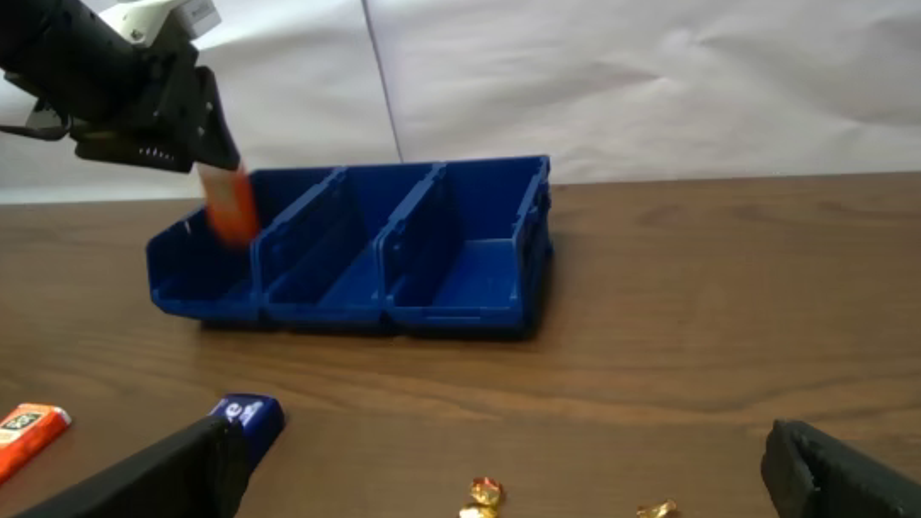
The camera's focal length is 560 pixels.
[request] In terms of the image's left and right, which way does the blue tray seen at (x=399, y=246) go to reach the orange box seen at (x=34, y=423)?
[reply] left
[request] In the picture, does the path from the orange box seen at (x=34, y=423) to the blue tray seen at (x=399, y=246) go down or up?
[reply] up
